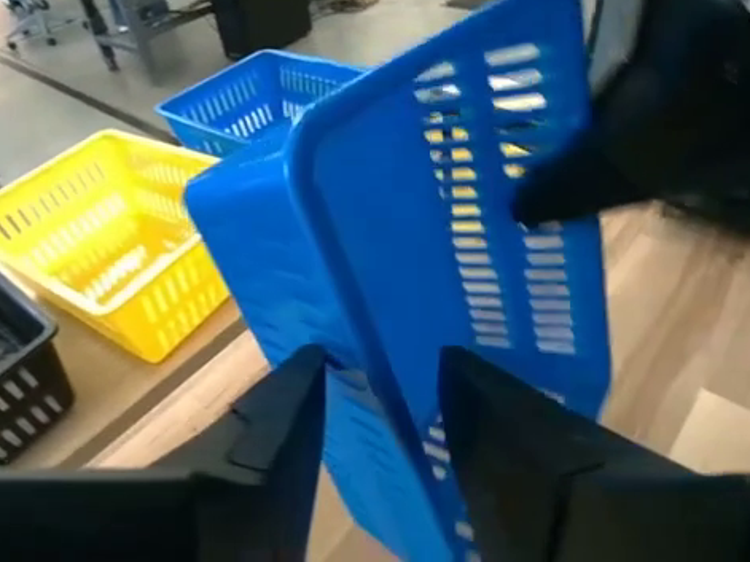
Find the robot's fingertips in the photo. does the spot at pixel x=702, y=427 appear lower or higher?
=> Lower.
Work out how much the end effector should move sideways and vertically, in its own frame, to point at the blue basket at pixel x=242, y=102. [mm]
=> left: 89; up: 49
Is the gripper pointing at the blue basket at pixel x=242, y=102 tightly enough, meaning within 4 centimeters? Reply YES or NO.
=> NO.
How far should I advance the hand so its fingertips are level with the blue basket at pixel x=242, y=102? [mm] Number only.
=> 320
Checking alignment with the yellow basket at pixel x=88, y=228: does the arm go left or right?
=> left
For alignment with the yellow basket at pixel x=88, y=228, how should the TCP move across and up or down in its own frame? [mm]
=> left: 186; down: 31
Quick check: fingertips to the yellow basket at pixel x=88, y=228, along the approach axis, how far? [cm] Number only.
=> 24.4
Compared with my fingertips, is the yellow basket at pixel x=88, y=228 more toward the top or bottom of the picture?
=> Top.
